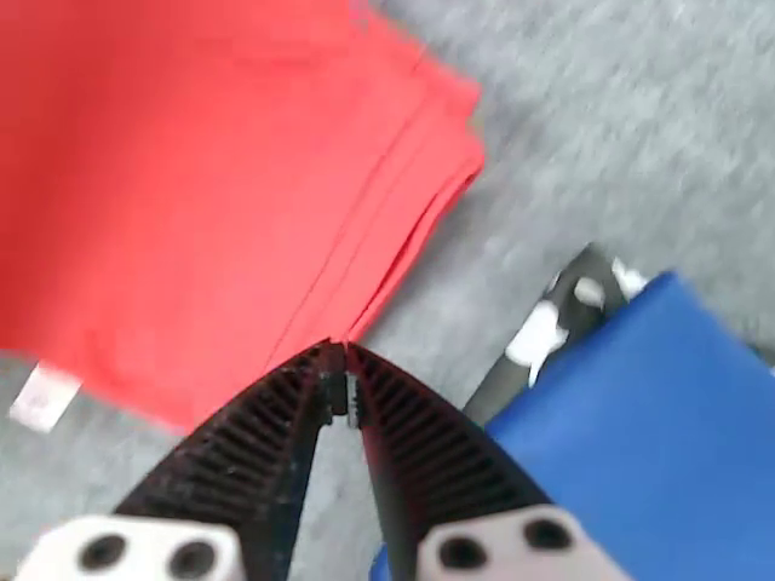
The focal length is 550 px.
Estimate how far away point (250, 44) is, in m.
0.169
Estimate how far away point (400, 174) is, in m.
0.183
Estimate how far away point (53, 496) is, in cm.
23.4
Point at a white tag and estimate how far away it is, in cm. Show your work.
Location: (50, 390)
Endpoints: (24, 386), (64, 410)
Apparent span = √((64 - 24)² + (410 - 386)²) = 47 px
Physical span ≈ 1.8 cm
Distance from the camera = focal length × physical span / apparent span = 550 × 1.8 / 47 = 21.1 cm
